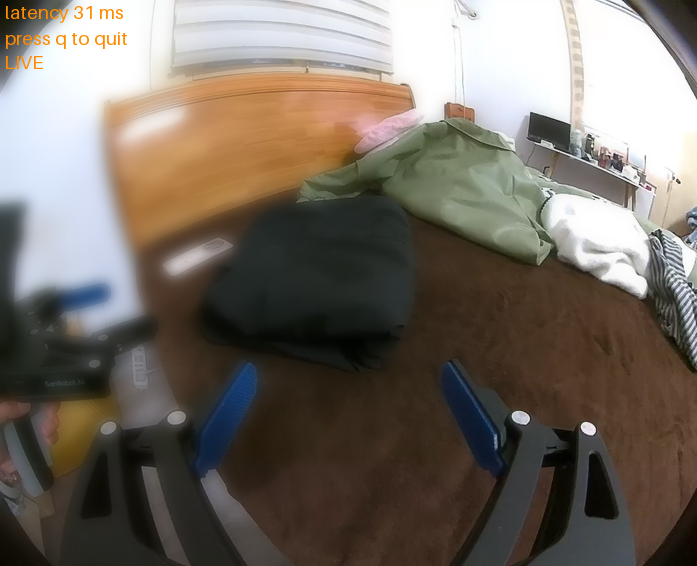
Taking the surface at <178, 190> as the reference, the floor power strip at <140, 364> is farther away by 11.0 centimetres.
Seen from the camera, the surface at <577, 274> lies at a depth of 47.0 centimetres.
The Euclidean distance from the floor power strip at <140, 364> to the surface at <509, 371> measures 108.9 centimetres.
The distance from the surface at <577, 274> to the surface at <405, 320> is 55.0 centimetres.
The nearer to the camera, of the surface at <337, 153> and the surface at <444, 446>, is the surface at <444, 446>.
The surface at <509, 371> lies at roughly 28.7 centimetres from the camera.
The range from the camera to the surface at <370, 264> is 31.5 centimetres.
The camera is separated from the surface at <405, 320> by 25.1 centimetres.
